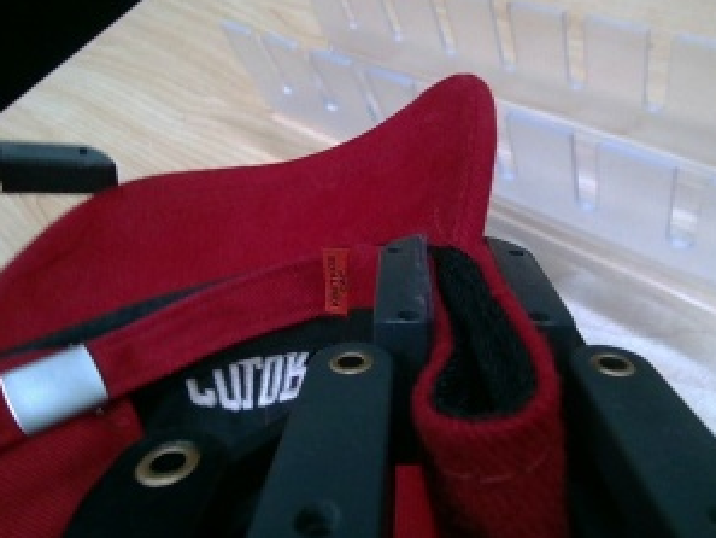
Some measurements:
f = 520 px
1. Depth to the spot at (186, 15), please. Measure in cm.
46.1
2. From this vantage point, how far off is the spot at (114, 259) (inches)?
9.2
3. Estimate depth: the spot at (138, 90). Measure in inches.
16.5
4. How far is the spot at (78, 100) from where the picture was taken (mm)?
438
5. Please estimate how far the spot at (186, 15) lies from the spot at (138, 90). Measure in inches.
3.7
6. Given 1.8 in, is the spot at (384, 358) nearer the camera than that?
No
